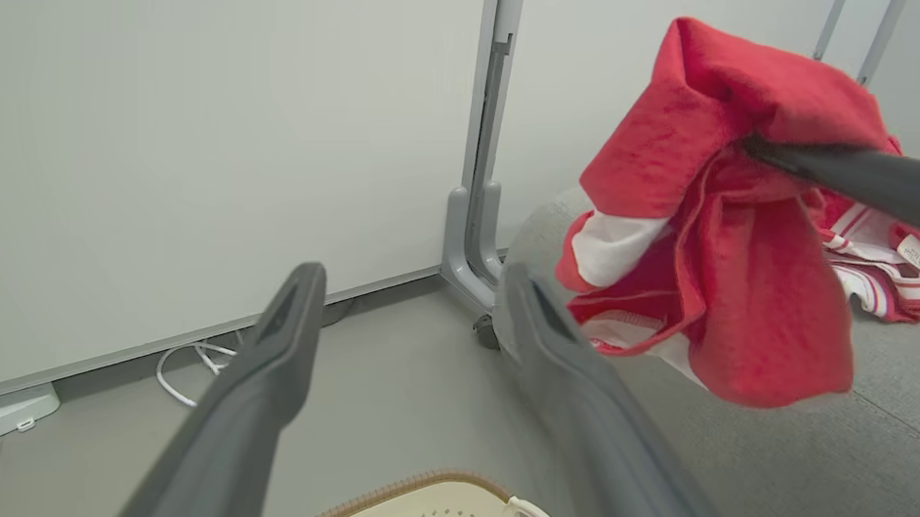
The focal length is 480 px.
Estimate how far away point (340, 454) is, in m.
0.642
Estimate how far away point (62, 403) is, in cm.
67.4
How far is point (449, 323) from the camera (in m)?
0.904
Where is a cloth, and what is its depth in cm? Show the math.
Pixel: (690, 261)
Edge pixels: (685, 370), (793, 53)
Apparent size = sqrt((793 - 685)**2 + (370 - 53)**2) = 335 px
Actual size ~ 12.5 cm
Depth = focal length * actual size / apparent size = 480 * 12.5 / 335 = 17.9 cm
